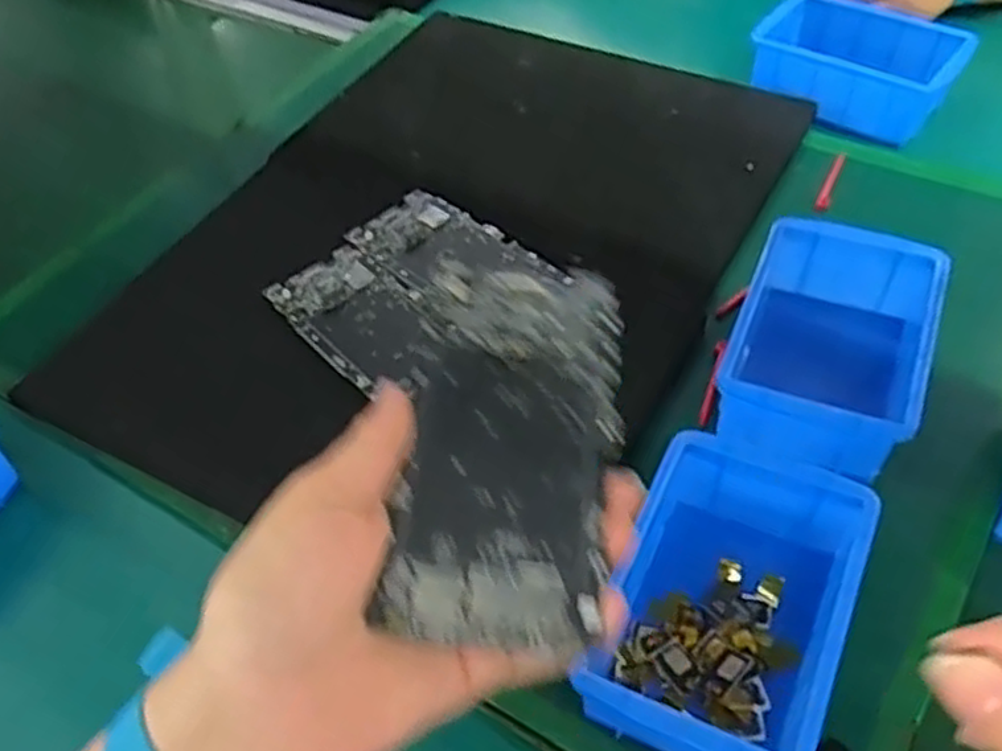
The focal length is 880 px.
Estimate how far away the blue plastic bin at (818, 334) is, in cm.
49.5
